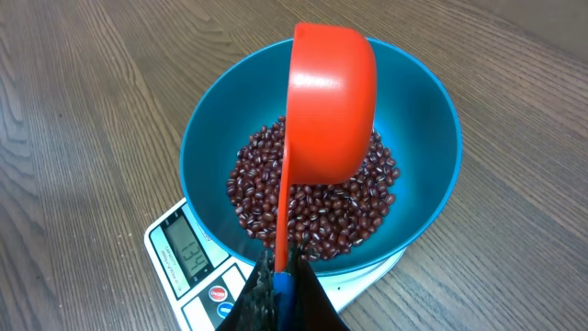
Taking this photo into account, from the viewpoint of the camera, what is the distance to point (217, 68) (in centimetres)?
37.2

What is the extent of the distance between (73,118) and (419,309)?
43.6 cm

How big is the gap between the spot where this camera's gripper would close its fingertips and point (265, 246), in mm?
101

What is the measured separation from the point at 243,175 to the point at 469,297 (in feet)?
0.613

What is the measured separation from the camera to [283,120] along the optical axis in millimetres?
256

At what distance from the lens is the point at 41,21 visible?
50.5 centimetres

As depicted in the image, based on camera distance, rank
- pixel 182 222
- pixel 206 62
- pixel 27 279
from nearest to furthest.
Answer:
1. pixel 182 222
2. pixel 27 279
3. pixel 206 62

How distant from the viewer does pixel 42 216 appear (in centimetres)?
31.2

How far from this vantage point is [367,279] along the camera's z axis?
0.684ft

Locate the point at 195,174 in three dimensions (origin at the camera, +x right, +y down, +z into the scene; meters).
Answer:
(-0.062, 0.006, 0.192)

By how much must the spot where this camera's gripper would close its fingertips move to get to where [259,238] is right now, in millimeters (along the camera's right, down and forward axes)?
(-21, 15, 104)

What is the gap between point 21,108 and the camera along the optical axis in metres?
0.405

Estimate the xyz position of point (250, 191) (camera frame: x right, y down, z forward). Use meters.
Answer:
(-0.030, 0.020, 0.218)

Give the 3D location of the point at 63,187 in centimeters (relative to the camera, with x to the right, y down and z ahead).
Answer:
(-25.1, 2.5, 32.6)

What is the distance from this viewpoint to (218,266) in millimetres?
235

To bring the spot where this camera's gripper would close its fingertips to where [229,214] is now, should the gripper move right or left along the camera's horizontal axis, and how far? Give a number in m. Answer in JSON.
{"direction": "left", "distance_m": 0.042}

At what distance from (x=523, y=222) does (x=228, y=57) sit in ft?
1.149

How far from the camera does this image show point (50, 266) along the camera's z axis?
0.283m

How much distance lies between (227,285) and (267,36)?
0.990 feet

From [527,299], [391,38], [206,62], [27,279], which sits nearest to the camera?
[527,299]

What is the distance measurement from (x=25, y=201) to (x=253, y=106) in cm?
29.0

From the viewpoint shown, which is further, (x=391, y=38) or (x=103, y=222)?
(x=391, y=38)

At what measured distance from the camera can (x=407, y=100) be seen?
0.673 ft

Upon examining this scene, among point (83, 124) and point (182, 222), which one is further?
point (83, 124)

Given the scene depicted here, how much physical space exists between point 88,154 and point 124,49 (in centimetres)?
17.6

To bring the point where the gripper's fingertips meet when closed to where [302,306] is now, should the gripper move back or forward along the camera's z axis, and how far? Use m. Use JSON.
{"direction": "back", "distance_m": 0.031}

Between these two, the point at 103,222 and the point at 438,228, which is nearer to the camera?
the point at 438,228
